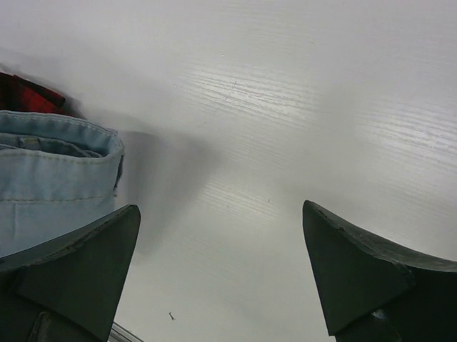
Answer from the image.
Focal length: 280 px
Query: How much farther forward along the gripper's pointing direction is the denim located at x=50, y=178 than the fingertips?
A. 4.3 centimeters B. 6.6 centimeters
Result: B
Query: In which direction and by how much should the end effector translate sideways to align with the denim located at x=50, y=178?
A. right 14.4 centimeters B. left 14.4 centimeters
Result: B
